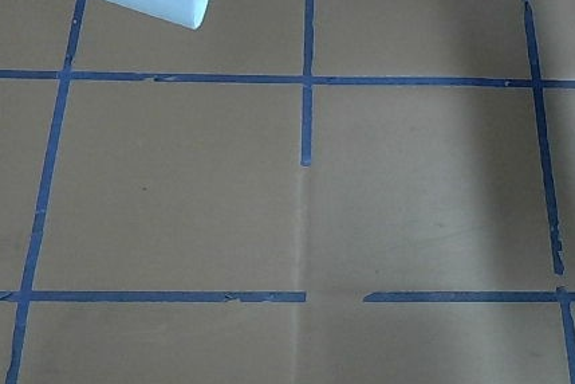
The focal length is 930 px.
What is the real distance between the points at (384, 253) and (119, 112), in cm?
30.5
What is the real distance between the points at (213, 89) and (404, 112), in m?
0.197
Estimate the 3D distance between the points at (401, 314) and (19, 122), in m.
0.428
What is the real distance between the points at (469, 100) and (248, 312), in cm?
31.7
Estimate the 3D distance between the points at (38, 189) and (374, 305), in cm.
34.3
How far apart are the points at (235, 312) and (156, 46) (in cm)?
31.1
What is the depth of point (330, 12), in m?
1.008
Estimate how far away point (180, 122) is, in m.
0.938
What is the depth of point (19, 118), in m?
0.935
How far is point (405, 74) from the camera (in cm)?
98.2
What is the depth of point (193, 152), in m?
0.920
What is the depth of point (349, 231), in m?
0.884
